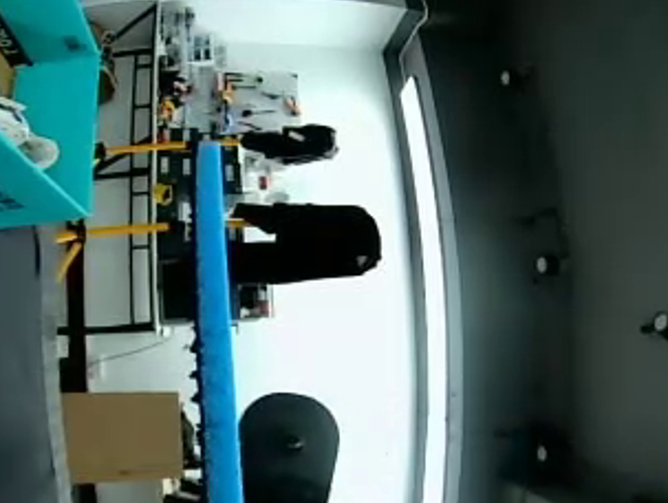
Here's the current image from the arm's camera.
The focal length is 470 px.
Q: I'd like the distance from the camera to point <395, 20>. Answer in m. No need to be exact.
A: Roughly 3.48 m
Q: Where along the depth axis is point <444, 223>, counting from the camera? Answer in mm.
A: Roughly 3201 mm
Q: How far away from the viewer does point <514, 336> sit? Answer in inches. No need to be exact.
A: Roughly 126 in
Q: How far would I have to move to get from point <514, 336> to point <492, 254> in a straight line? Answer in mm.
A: Roughly 602 mm
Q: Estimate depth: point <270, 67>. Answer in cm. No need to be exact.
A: Roughly 358 cm
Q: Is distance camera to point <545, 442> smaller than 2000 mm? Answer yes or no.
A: No
